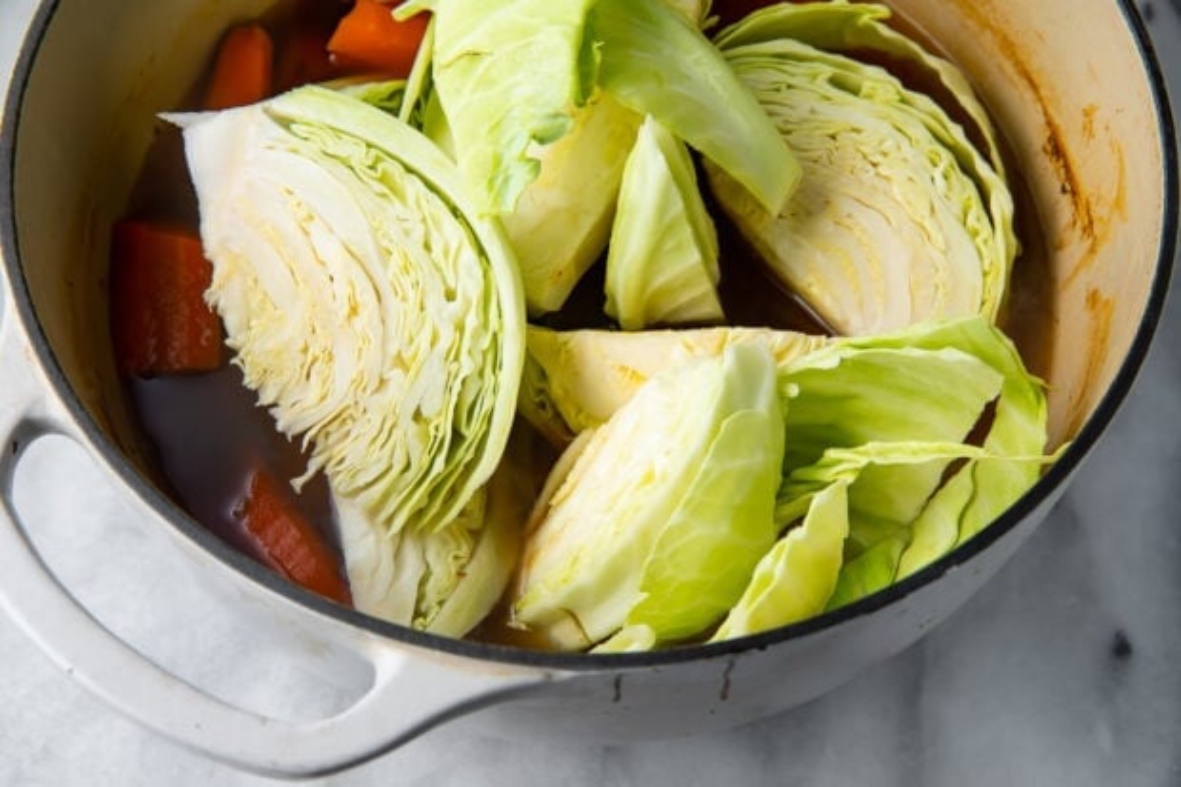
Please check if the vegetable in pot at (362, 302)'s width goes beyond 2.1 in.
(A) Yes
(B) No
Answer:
A
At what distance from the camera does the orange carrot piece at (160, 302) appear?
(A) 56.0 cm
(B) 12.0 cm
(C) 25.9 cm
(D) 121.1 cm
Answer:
A
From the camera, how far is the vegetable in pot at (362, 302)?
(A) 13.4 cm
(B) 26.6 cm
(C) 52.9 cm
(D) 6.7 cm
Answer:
C
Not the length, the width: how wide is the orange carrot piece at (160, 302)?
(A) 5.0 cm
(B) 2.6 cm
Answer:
B
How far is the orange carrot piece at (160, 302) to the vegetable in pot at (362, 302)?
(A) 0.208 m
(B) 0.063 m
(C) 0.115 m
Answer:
B
